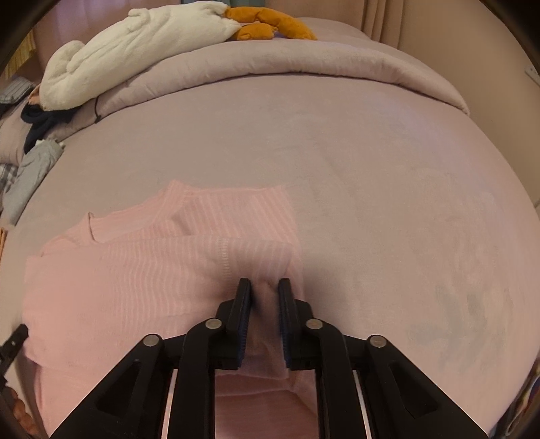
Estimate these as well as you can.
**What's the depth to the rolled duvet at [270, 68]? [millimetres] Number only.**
325

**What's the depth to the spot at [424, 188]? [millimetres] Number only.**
191

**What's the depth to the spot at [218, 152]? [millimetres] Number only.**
222

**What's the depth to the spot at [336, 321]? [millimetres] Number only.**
132

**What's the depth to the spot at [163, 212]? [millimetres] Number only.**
175

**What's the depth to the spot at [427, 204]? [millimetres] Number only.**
179

